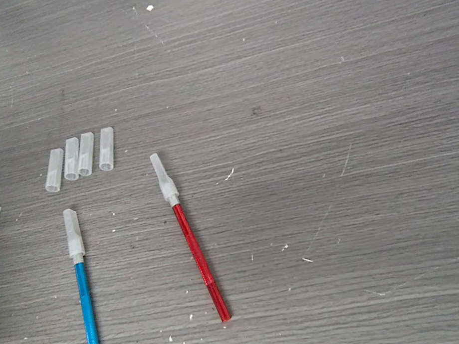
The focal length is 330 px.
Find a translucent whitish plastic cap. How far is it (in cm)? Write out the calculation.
Position in the image: (71, 174)
Edges: (71, 180), (72, 137)
Apparent size = √((72 − 71)² + (180 − 137)²) = 43 px
True size ≈ 4.3 cm
Distance = focal length × true size / apparent size = 330 × 4.3 / 43 = 33.0 cm
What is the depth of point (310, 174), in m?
0.272
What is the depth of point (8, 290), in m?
0.300
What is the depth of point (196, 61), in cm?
33.8
